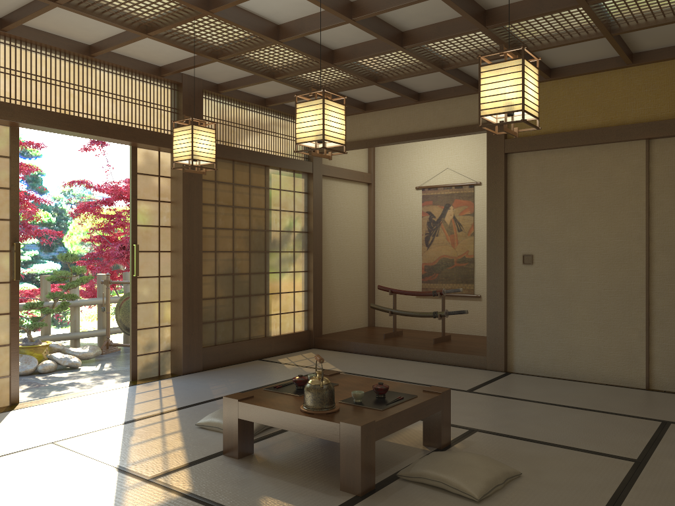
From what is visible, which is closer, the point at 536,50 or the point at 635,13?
the point at 635,13

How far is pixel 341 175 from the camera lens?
792 cm

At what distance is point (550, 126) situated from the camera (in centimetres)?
573

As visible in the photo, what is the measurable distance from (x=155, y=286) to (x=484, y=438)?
350 centimetres

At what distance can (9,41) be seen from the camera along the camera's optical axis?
457 centimetres

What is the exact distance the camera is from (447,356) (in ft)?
20.8

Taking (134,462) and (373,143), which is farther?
(373,143)

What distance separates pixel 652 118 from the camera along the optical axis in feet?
17.0

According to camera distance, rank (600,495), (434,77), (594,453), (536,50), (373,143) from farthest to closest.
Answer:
1. (373,143)
2. (434,77)
3. (536,50)
4. (594,453)
5. (600,495)

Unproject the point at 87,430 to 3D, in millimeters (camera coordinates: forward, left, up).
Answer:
(3967, 1698, -1206)

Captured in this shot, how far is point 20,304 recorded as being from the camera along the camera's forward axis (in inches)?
282

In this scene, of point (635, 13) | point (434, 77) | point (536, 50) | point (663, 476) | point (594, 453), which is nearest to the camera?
point (663, 476)

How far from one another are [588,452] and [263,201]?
4.46 m

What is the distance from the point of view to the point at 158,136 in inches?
219

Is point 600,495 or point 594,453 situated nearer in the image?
point 600,495

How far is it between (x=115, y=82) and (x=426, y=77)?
299 centimetres

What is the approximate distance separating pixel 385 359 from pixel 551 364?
179 centimetres

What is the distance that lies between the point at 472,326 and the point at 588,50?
12.3ft

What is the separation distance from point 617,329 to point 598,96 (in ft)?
7.13

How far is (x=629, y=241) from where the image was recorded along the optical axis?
5.31 m

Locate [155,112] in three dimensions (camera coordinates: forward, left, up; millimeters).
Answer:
(5645, 1760, 1353)

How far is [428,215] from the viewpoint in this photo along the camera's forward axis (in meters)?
8.03

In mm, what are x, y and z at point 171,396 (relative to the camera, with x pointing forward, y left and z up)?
(4918, 1400, -1206)
